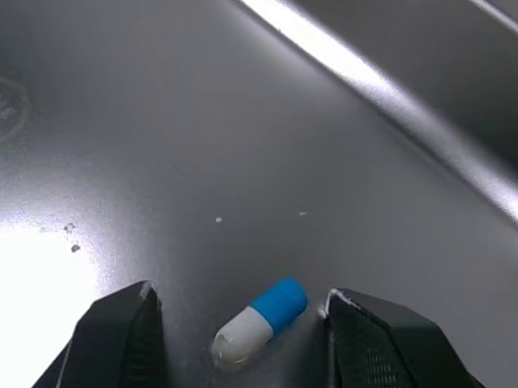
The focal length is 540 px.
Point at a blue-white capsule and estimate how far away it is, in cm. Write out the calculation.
Position in the image: (271, 314)
Opposite edges: (214, 358), (301, 289)
Apparent size = √((301 − 214)² + (358 − 289)²) = 111 px
Actual size ≈ 2.2 cm
Distance from the camera = focal length × actual size / apparent size = 540 × 2.2 / 111 = 10.7 cm
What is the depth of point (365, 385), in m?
0.09
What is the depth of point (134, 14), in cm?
13.4
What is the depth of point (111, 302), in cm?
9.8
